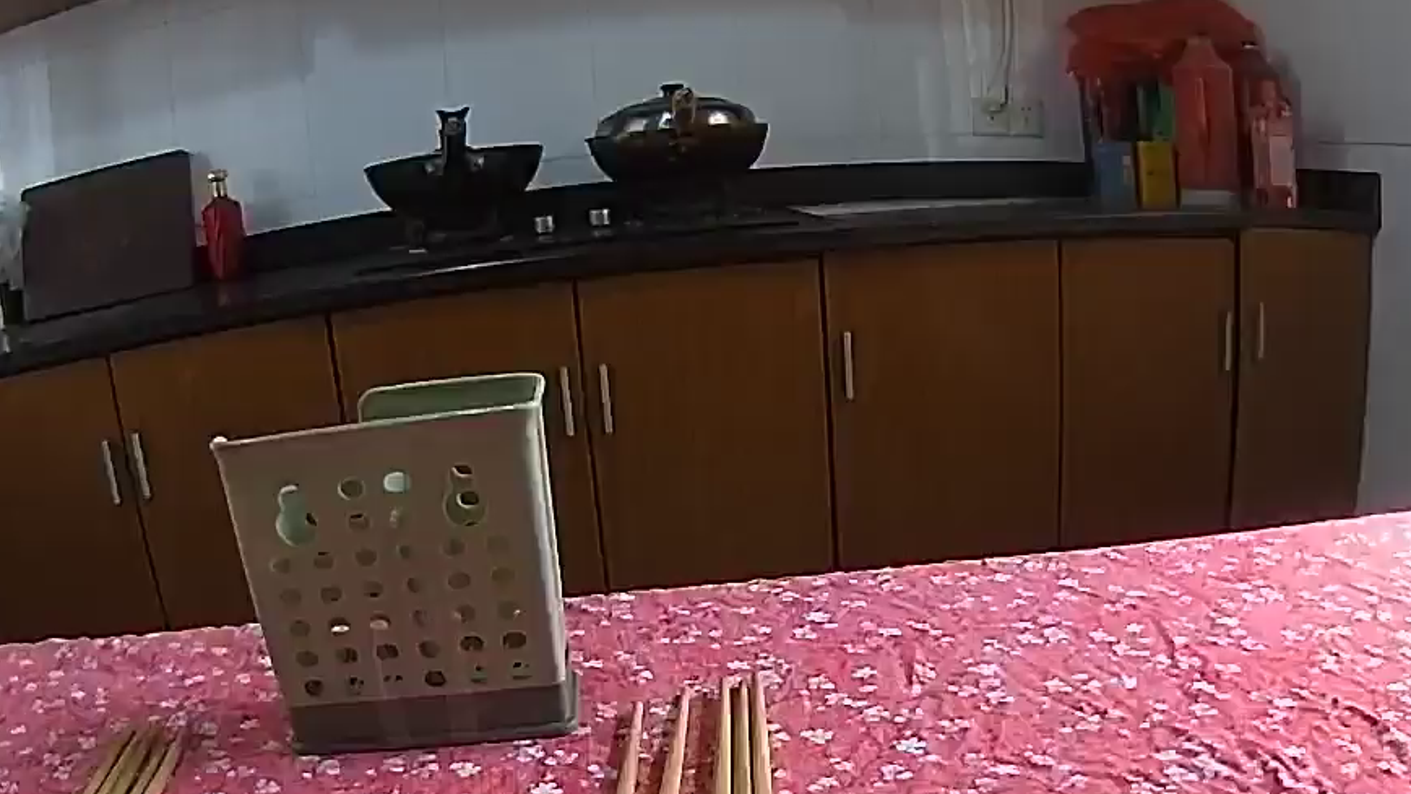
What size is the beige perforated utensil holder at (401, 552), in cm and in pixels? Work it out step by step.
Real span: about 15.9 cm
Edge pixels: (375, 391), (414, 746)
Apparent span = sqrt((414 - 375)^2 + (746 - 391)^2) = 357 px
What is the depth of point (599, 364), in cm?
153.6
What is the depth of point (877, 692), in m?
0.44
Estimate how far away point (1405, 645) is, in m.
0.43
